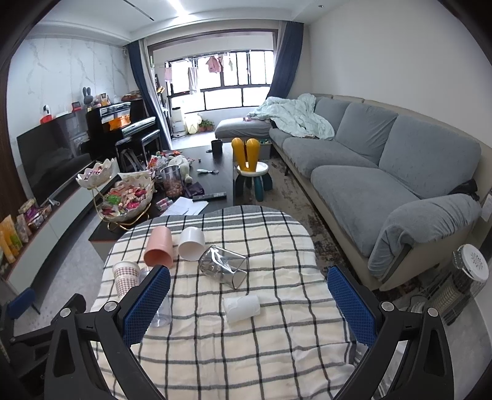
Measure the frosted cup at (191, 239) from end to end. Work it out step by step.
True span ≈ 8.4 cm
Edge pixels: (191, 226), (191, 260)
Span in the image = 260 - 226 = 34 px
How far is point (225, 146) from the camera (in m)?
1.576
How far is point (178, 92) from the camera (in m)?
3.693
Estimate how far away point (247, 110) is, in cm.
429.4
